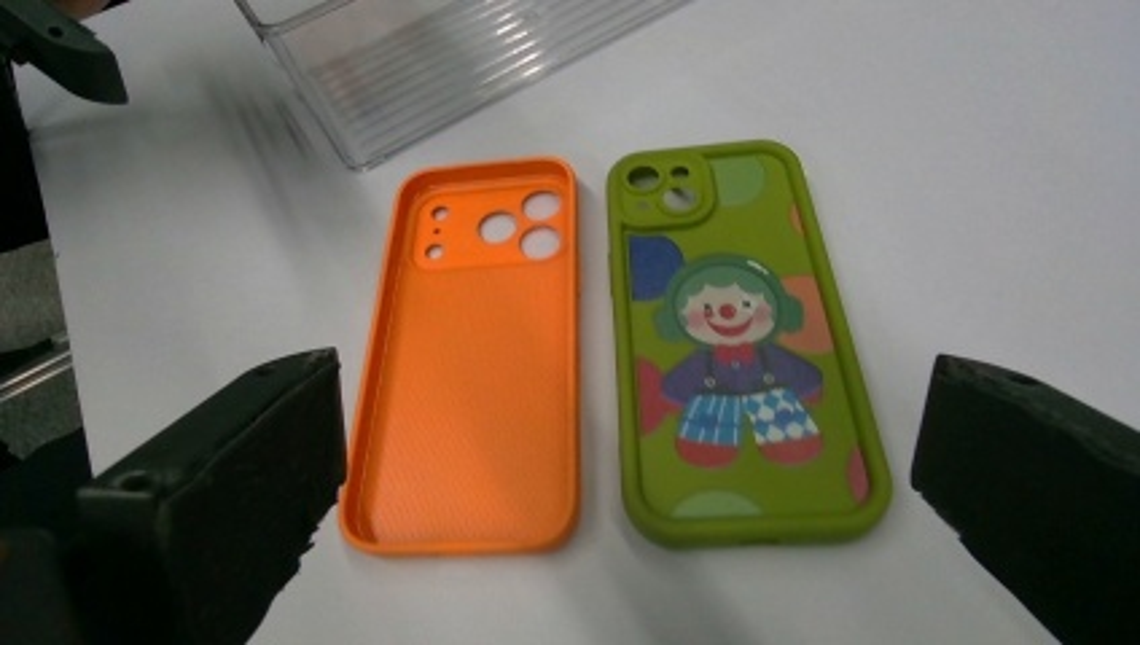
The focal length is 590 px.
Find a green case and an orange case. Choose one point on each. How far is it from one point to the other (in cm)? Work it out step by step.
Green case: at (754, 463), depth ~ 17.0 cm
Orange case: at (461, 487), depth ~ 18.9 cm
Offset in the image plane ~ 9.0 cm
Depth offset = 18.9 - 17.0 = 1.9 cm
Straight-line distance = sqrt(offset in the image plane**2 + depth offset**2) = sqrt(9.0**2 + 1.9**2) = 9.2 cm
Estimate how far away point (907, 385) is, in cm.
18.6
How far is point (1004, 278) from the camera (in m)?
0.200
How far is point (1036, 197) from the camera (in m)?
0.215
